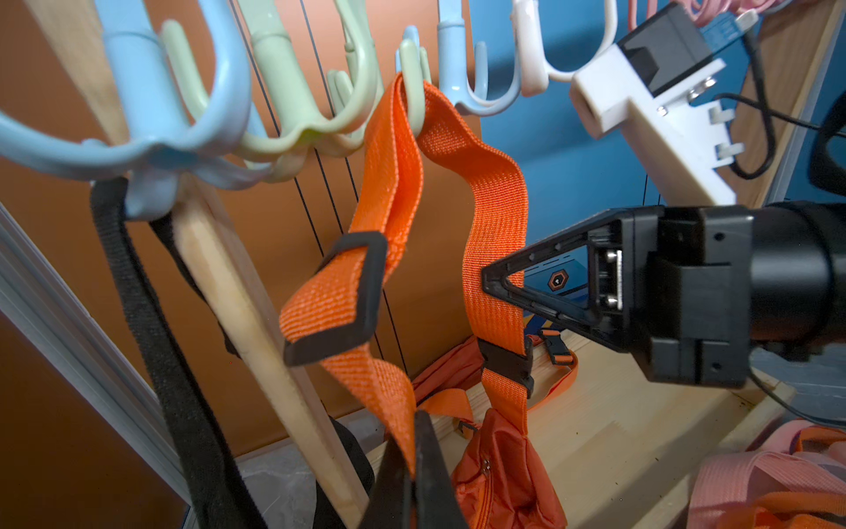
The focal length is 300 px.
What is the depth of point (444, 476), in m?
0.067
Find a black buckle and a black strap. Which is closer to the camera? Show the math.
Black buckle: at (509, 364), depth ≈ 19.8 cm
Black strap: at (224, 508), depth ≈ 13.0 cm
Comparison: 13.0 < 19.8
Closer: black strap
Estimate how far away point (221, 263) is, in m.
0.131
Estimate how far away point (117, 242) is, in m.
0.099
